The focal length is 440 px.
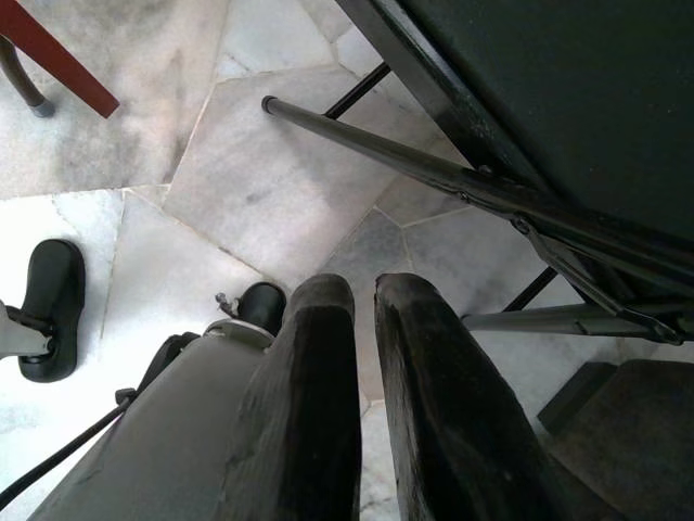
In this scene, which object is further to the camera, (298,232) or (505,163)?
(298,232)

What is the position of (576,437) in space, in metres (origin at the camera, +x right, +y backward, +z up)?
(0.310, -0.591, -0.245)

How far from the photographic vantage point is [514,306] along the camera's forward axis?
0.499 meters

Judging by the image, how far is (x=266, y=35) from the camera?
24.83 inches

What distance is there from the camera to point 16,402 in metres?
0.617

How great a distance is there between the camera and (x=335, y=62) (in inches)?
25.22

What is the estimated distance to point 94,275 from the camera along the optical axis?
619mm

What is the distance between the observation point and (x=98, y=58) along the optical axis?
0.606 meters

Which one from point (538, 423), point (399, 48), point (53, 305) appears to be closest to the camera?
point (399, 48)

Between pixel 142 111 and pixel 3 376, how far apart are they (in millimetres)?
420

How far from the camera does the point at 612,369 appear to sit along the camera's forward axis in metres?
0.642

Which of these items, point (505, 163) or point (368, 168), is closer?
point (505, 163)

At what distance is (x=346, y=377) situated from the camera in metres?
0.065

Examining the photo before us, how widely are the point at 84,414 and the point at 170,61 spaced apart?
517mm

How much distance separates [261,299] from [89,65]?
1.322 ft

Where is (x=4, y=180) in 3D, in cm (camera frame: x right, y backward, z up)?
(-47.2, -60.2, 10.5)

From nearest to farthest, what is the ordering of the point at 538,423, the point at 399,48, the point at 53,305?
the point at 399,48 < the point at 53,305 < the point at 538,423

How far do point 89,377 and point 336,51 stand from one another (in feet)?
1.935

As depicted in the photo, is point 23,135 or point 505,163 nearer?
point 505,163

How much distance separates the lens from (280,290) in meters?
0.640

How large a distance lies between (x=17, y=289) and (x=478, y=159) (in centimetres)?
64.7

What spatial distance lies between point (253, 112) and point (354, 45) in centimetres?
17.9

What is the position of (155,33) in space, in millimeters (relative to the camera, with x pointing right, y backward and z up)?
(-270, -614, 315)
